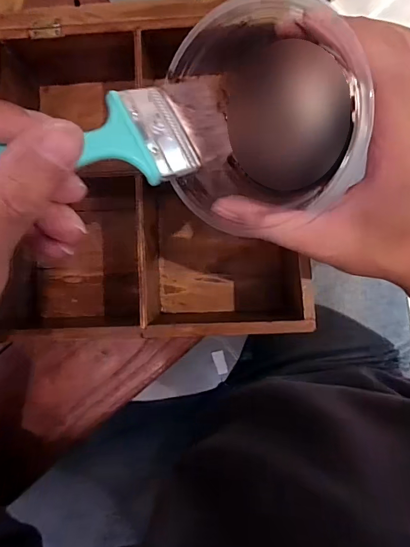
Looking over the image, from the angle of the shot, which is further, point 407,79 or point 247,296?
point 247,296

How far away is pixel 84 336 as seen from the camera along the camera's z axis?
1.210 feet

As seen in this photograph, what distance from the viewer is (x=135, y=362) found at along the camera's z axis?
0.371m

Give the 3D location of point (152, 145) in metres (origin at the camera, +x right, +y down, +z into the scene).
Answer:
(-0.025, -0.059, 0.178)

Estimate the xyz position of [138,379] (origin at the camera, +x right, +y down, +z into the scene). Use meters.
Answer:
(-0.060, 0.093, 0.372)

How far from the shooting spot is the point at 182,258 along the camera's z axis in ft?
1.202

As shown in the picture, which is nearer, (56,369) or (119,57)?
(119,57)

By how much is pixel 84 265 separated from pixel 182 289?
0.094m

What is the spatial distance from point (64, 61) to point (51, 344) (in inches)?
9.96

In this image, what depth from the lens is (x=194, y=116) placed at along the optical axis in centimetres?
20.0

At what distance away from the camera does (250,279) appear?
0.364 meters

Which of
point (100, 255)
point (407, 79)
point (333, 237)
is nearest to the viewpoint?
point (407, 79)

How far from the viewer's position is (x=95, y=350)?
1.218ft

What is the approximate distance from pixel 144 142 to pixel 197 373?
99.4 cm

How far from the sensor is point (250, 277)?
1.194 ft

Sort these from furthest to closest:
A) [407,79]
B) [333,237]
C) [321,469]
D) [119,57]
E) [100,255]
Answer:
[100,255]
[119,57]
[321,469]
[333,237]
[407,79]

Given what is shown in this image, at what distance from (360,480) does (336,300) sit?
1.083ft

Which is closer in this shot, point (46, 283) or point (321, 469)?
point (321, 469)

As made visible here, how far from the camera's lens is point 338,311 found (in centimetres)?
55.8

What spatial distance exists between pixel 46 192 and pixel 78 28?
0.748 ft

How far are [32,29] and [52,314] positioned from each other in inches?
9.61

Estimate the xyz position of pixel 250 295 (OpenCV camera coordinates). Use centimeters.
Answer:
(4.0, 1.8, 36.4)

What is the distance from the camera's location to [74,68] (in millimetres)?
334
